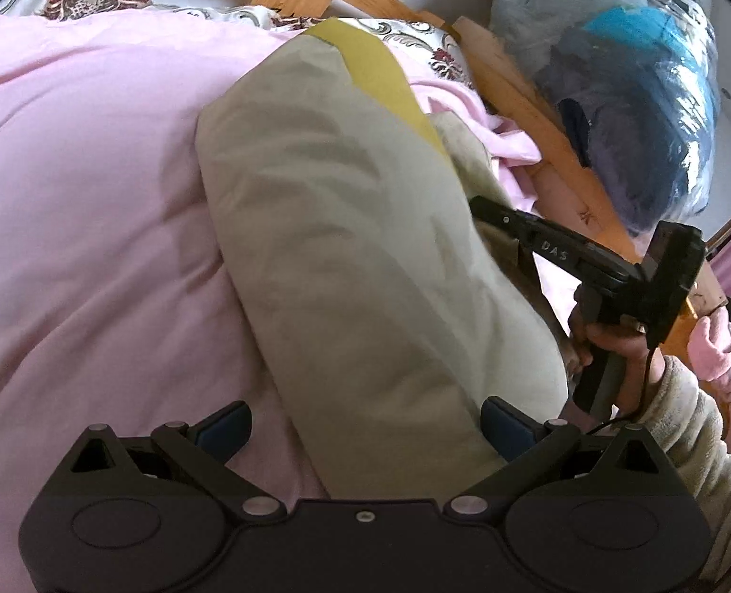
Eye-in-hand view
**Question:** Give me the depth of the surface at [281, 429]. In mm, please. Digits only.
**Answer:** 150

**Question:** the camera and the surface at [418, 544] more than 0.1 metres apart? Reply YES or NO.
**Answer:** NO

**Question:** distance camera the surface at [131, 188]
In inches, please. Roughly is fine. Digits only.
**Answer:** 7

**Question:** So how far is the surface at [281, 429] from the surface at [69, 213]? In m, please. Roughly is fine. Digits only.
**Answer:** 0.16

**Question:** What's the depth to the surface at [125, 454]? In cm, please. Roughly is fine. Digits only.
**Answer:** 6

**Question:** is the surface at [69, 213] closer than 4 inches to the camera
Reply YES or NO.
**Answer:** NO

